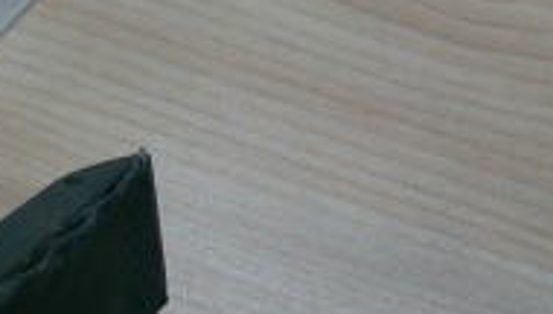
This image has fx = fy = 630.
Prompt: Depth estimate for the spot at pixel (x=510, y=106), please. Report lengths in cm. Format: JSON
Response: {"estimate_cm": 15.3}

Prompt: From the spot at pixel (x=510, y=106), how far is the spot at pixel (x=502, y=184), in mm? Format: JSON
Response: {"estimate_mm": 23}

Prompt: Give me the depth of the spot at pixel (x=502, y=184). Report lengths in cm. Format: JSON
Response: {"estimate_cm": 14.3}

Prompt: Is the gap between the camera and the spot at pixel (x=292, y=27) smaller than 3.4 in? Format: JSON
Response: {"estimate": false}

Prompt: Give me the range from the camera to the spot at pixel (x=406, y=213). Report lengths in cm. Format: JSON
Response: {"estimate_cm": 14.2}

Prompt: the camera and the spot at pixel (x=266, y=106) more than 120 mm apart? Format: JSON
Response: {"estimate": true}

